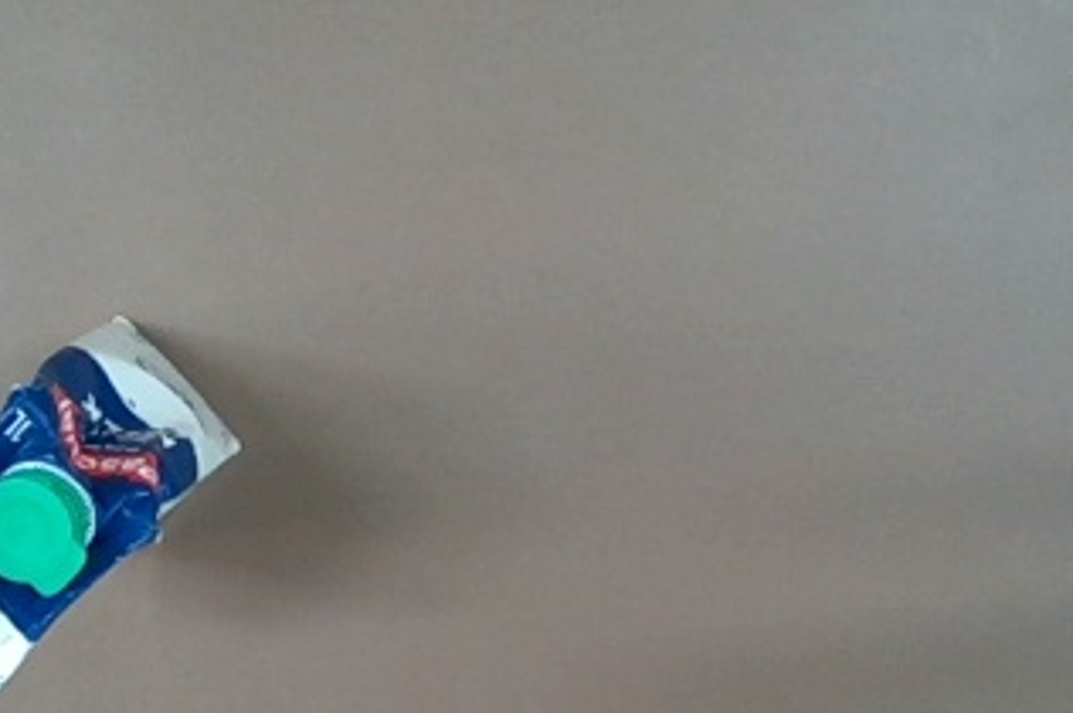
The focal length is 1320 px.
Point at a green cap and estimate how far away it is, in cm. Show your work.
Position in the image: (28, 510)
Endpoints: (9, 580), (56, 471)
Apparent size = √((56 − 9)² + (580 − 471)²) = 119 px
True size ≈ 3.4 cm
Depth = focal length × true size ÷ apparent size = 1320 × 3.4 ÷ 119 = 37.7 cm
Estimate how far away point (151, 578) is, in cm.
57.1
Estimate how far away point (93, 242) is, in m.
0.542
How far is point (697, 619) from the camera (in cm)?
58.3
